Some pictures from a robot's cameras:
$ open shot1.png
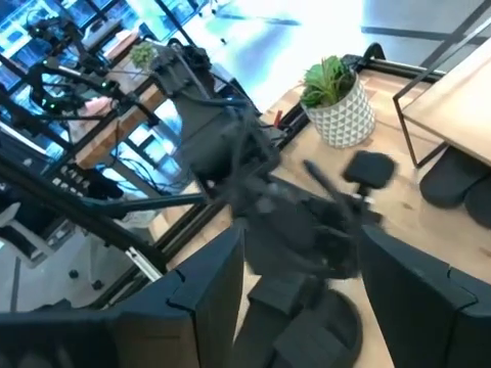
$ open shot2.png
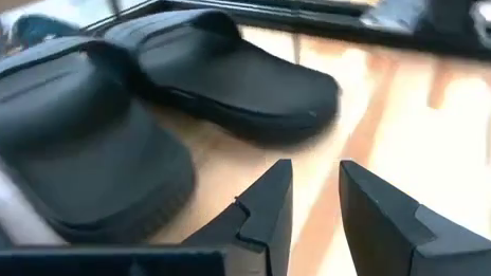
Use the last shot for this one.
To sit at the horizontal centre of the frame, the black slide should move right.
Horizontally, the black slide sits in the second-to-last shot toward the right.
